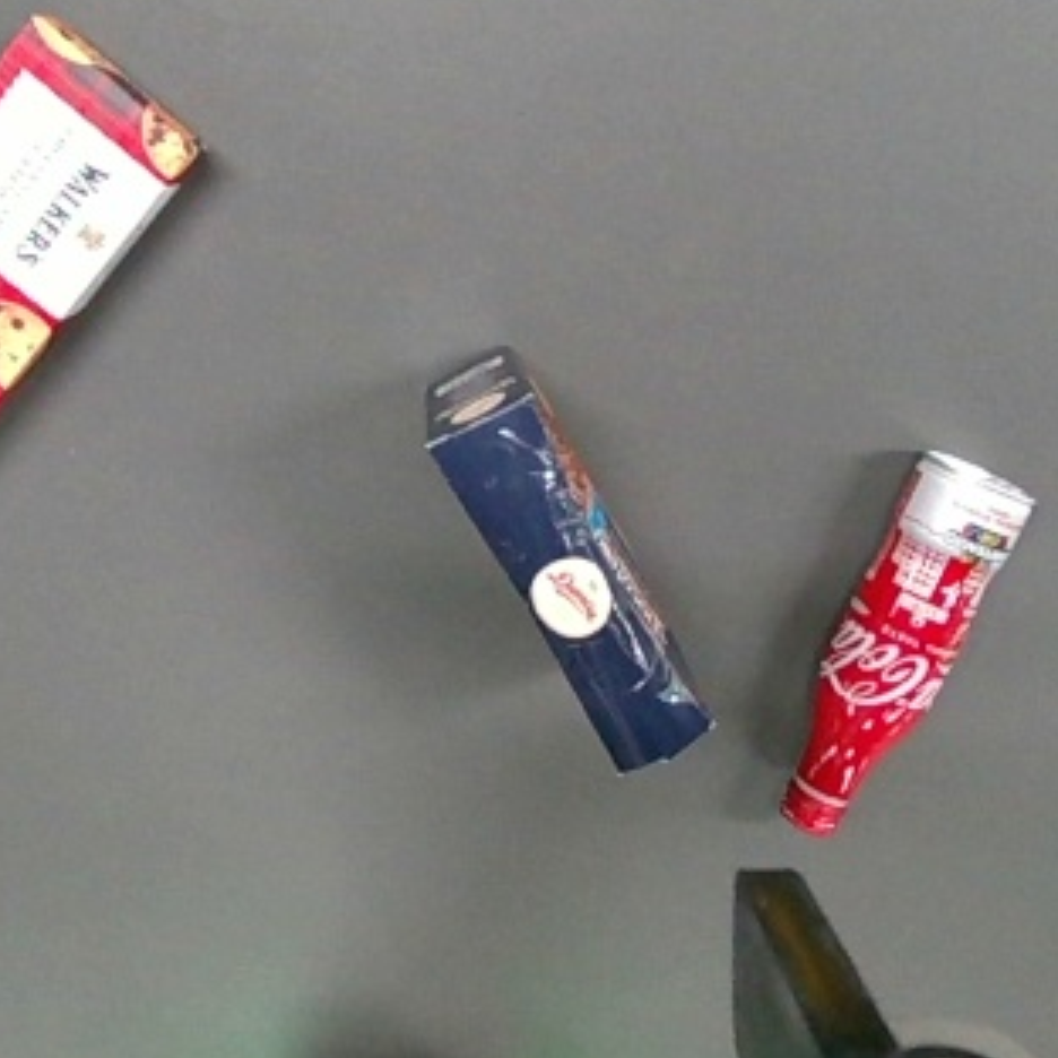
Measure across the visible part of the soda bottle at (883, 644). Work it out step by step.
Real span ≈ 4.7 cm
Opposite edges: (838, 621), (947, 676)
Span in the image = √((947 − 838)² + (676 − 621)²) = 122 px
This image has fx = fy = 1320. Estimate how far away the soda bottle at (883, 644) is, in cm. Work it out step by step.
Depth = focal length × real span / span in the image = 1320 × 4.7 / 122 = 50.9 cm
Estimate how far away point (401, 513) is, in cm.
57.5
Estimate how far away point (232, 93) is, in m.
0.514
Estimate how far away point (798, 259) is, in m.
0.543
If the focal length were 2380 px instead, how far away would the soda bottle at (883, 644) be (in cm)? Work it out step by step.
Depth = focal length × real span / span in the image = 2380 × 4.7 / 122 = 91.7 cm
